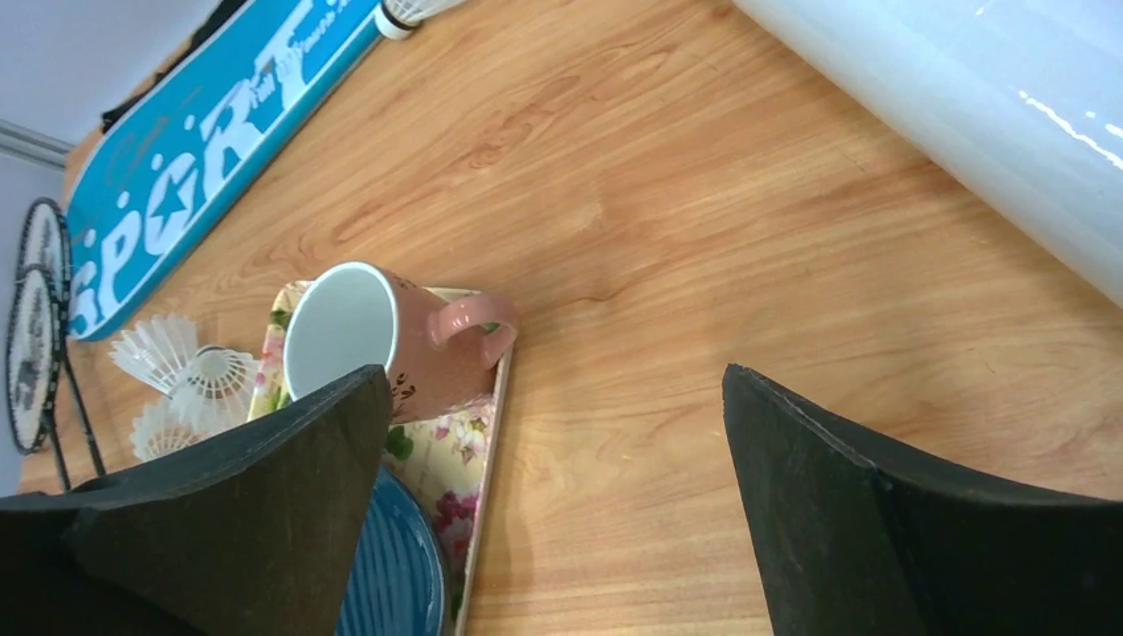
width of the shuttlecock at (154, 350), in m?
0.047
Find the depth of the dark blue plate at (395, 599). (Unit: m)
0.261
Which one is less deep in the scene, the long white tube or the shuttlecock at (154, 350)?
long white tube
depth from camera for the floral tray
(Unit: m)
0.309
